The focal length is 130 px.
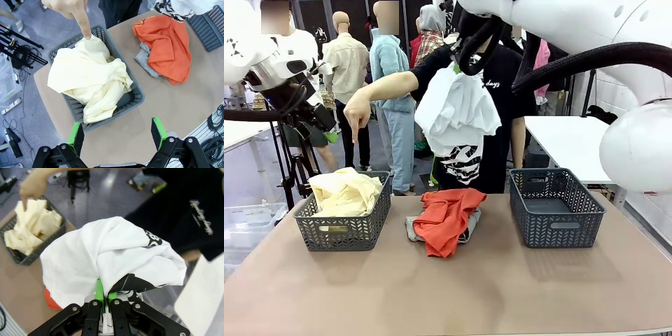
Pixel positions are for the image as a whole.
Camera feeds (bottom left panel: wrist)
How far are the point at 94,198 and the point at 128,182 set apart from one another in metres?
0.721

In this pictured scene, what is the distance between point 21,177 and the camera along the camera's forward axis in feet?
4.723

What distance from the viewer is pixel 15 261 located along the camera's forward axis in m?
0.433

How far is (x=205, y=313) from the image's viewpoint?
0.791 meters

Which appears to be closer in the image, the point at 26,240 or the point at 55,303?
the point at 26,240

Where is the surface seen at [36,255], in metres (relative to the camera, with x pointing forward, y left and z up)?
(0.520, 0.351, -0.002)

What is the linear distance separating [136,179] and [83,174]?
2.783 feet

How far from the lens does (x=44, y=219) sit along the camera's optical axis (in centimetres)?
48.3

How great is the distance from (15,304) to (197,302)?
1.201 meters

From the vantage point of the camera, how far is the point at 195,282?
2.672 feet

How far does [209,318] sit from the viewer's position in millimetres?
794

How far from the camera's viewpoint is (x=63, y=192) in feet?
5.205

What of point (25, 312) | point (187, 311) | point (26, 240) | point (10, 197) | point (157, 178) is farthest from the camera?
point (157, 178)

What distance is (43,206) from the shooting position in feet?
1.612

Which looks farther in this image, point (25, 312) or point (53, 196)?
point (53, 196)

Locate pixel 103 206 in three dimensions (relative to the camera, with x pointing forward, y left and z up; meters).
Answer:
(1.701, 0.121, 0.680)

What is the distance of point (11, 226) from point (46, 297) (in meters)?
0.393
